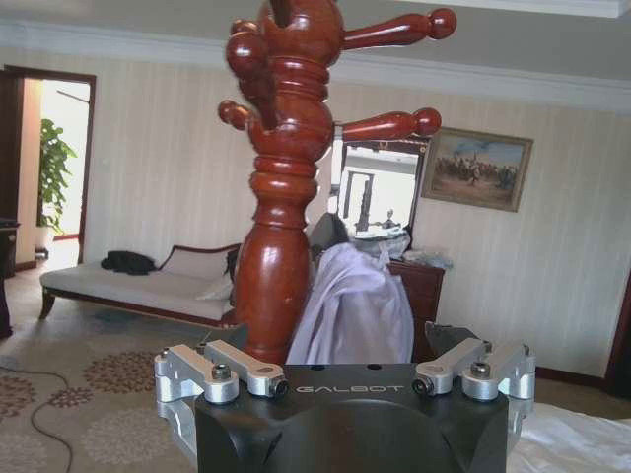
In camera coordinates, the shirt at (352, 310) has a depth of 0.3 meters.
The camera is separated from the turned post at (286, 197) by 0.4 meters.
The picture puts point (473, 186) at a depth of 3.3 meters.
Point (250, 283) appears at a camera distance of 0.4 meters.
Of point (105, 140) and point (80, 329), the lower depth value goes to point (80, 329).
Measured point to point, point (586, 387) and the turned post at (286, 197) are 4.0 meters apart.
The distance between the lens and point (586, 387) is 3.3 meters.
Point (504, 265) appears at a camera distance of 3.4 meters.
